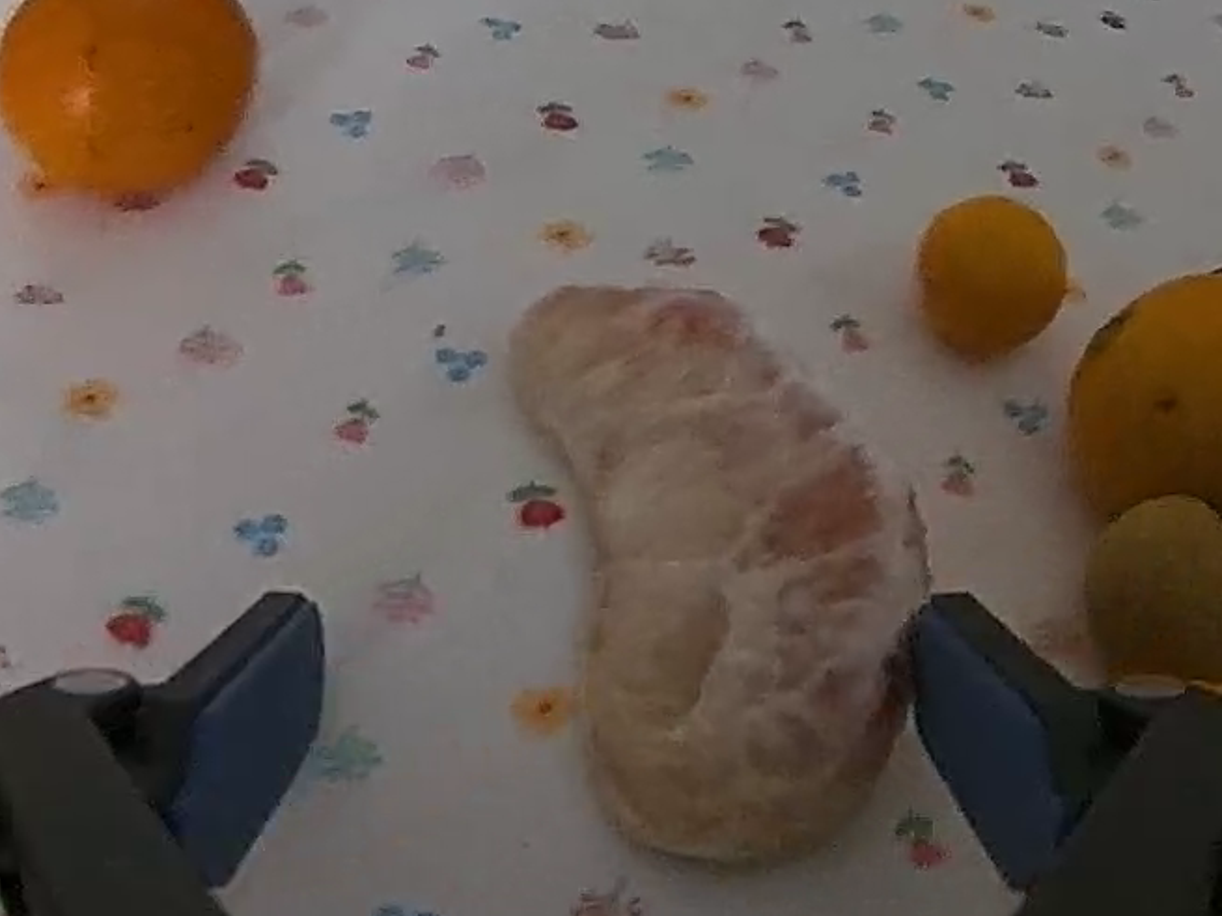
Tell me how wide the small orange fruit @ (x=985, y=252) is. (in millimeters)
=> It measures about 24 millimeters.
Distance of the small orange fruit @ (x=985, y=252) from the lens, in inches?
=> Depth: 8.4 inches.
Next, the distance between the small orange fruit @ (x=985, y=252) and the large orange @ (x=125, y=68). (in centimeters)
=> About 13.6 centimeters, straight-line.
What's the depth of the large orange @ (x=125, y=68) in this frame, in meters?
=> 0.202 meters or so.
